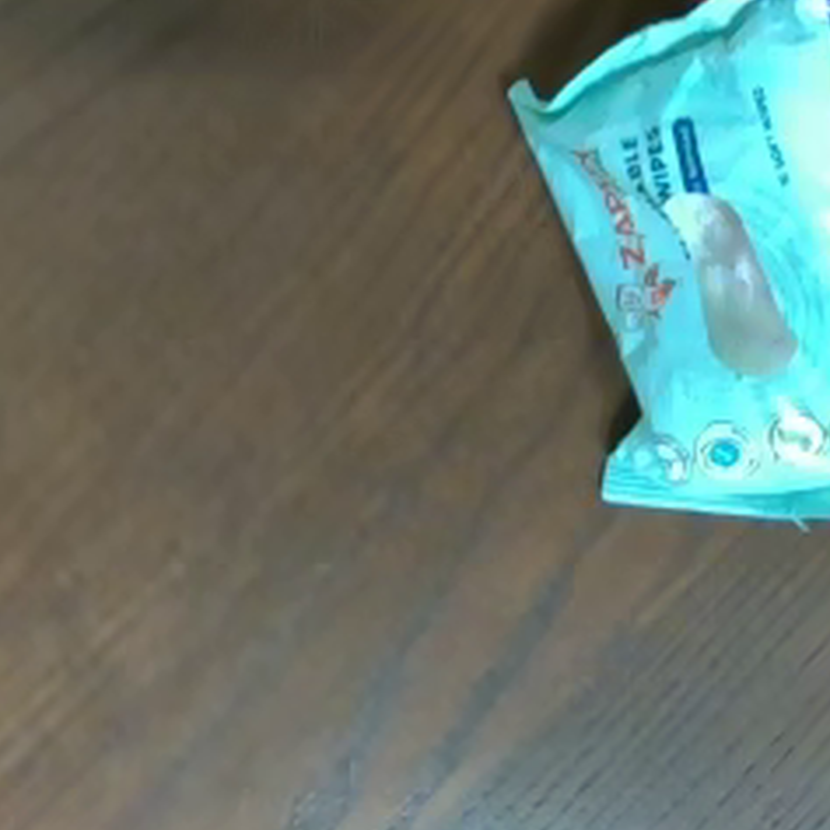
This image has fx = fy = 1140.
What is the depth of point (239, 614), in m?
0.287
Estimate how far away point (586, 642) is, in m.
0.277
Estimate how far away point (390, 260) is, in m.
0.295
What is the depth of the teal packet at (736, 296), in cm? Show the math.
Actual size ≈ 11.7 cm
Endpoints: (641, 33), (816, 517)
Size in pixels = √((816 - 641)² + (517 - 33)²) = 515 px
Depth = focal length · actual size / size in pixels = 1140 · 11.7 / 515 = 25.9 cm
